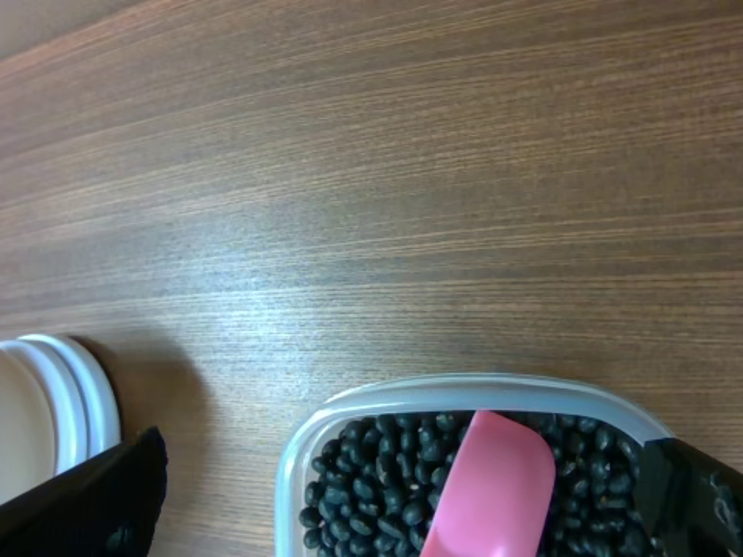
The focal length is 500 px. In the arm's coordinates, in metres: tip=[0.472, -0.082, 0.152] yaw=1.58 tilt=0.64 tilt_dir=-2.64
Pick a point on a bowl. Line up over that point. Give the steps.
Bowl: pixel (454, 392)
Going straight down, the gripper lands at: (496, 405)
Gap right in the picture ≈ -0.016 m
Gap up in the picture ≈ 0.004 m
Picture right, in the arm's axes = (cos(yaw), sin(yaw)) = (cos(1.58), sin(1.58)) = (-0.009, 1.000)
Picture up, in the arm's axes = (-sin(yaw), cos(yaw)) = (-1.000, -0.009)
Move = gap right × picture right + gap up × picture up = -0.016 × (-0.009, 1.000) + 0.004 × (-1.000, -0.009) = (-0.004, -0.016) m
New position = tip + move = (0.472, -0.082) + (-0.004, -0.016) = (0.468, -0.098) m
Distance to move = √((-0.004)² + (-0.016)²) = 0.016 m
Lined up already (within 0.02 m)? 0.016 < 0.02, so yes
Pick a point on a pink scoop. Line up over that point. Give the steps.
Pink scoop: pixel (488, 520)
Going straight down, the gripper lands at: (496, 405)
Gap right in the picture ≈ -0.001 m
Gap up in the picture ≈ -0.037 m
Picture right, in the arm's axes = (cos(yaw), sin(yaw)) = (cos(1.58), sin(1.58)) = (-0.009, 1.000)
Picture up, in the arm's axes = (-sin(yaw), cos(yaw)) = (-1.000, -0.009)
Move = gap right × picture right + gap up × picture up = -0.001 × (-0.009, 1.000) + (-0.037) × (-1.000, -0.009) = (0.037, -0.001) m
New position = tip + move = (0.472, -0.082) + (0.037, -0.001) = (0.509, -0.083) m
Distance to move = √(0.037² + (-0.001)²) = 0.037 m
Lined up already (within 0.02 m)? 0.037 ≥ 0.02, so no
